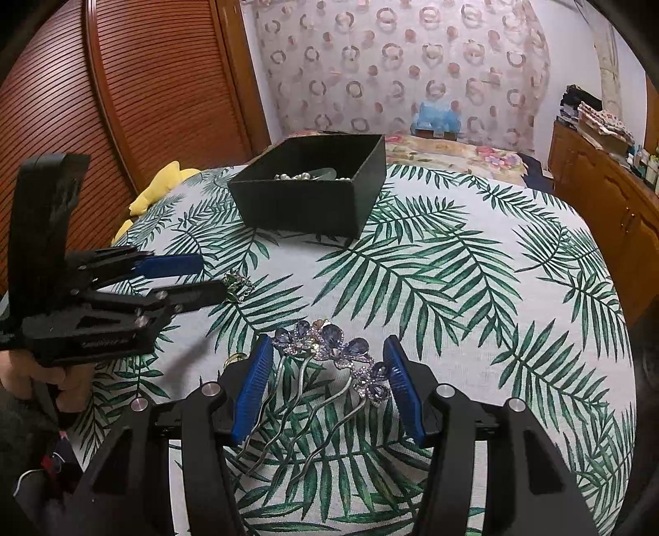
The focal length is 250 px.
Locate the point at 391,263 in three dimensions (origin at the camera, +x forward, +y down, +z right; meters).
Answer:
(0.193, -0.011, 0.049)

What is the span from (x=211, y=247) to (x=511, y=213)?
0.327 m

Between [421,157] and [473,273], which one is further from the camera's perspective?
[421,157]

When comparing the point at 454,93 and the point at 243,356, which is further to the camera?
the point at 454,93

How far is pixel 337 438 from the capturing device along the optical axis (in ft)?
0.377

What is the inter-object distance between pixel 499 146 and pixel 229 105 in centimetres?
188.2

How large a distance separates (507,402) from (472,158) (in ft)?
4.134

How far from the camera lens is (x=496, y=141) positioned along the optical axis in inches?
55.46

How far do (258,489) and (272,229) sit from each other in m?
0.223

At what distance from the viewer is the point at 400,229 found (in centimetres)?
21.9

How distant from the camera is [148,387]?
0.478 feet

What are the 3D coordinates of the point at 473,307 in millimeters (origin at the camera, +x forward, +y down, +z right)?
(153, 20, 100)

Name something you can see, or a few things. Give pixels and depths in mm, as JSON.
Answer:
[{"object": "purple jewelled hair comb", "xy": [334, 350], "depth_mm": 121}]

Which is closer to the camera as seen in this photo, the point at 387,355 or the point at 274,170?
the point at 387,355

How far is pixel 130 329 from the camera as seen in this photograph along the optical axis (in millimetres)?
91

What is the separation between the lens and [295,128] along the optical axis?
204.4cm

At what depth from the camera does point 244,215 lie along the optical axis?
9.77 inches

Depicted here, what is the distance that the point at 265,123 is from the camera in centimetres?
204.0
